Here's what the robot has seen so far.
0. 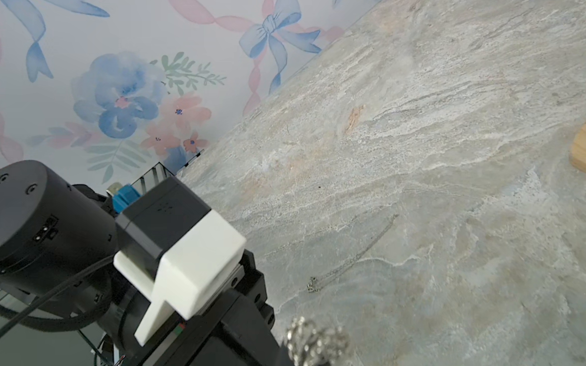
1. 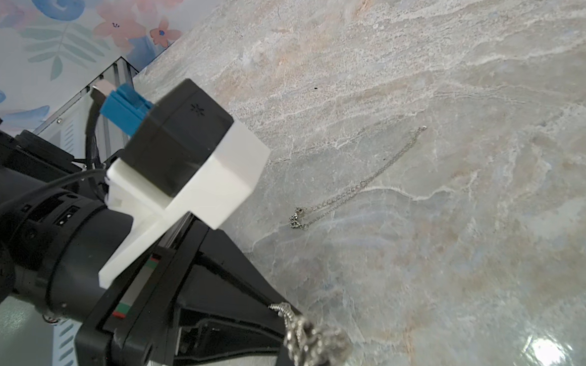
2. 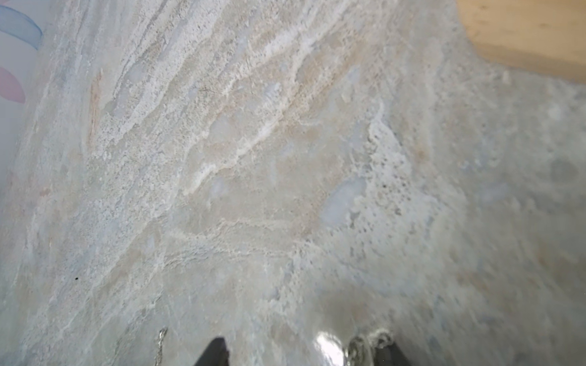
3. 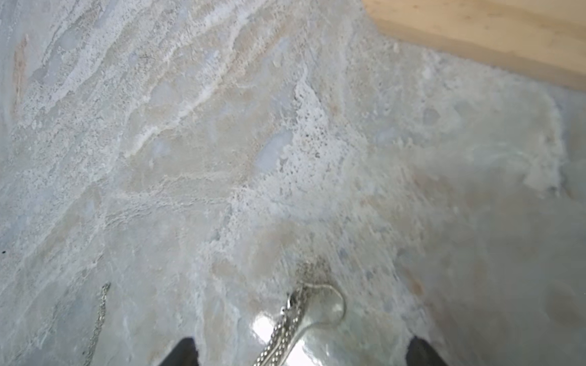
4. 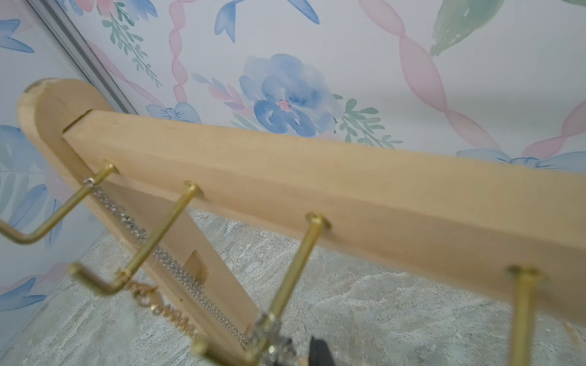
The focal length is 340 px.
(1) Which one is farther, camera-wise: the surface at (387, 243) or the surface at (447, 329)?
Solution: The surface at (447, 329).
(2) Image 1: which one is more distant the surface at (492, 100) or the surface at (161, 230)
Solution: The surface at (492, 100).
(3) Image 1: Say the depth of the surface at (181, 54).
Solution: 48.2 cm.
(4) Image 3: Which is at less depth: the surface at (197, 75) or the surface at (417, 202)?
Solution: The surface at (417, 202).
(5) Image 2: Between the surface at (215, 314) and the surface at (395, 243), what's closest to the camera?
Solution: The surface at (395, 243).
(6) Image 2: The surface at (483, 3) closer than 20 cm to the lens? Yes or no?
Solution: Yes.
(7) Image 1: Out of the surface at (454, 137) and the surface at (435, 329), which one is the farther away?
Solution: The surface at (454, 137).
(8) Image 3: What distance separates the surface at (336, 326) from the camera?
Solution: 11.7 cm.
